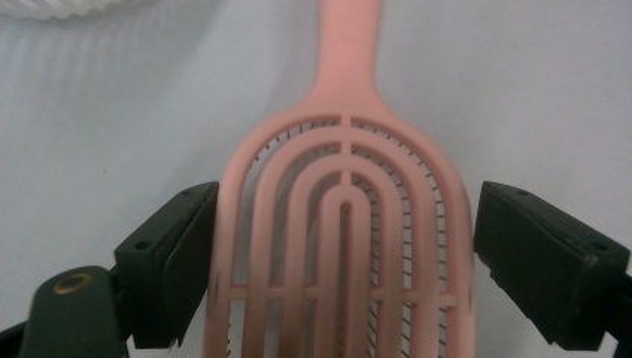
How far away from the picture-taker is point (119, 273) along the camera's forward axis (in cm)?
6.2

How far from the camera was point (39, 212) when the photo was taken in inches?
4.55

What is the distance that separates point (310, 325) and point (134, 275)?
41 mm

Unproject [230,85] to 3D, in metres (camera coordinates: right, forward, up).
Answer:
(-0.035, 0.131, 0.038)

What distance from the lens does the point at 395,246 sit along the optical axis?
8.2cm

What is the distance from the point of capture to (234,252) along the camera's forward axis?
0.263 ft

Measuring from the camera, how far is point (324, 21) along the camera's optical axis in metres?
0.100

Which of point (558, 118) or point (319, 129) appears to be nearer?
point (319, 129)

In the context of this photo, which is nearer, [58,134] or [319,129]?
[319,129]

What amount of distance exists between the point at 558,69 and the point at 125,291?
19.2 centimetres

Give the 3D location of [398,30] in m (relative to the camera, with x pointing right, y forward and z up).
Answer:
(0.037, 0.144, 0.066)

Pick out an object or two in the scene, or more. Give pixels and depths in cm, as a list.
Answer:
- brush (342, 172): 8.6 cm

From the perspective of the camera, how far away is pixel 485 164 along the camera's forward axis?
14.1 centimetres

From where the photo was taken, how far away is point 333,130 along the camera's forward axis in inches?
3.51

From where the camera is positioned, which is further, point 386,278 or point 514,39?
point 514,39

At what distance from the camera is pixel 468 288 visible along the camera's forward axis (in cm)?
8.0

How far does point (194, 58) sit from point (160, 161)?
4.4 centimetres

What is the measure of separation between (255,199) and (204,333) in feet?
0.109
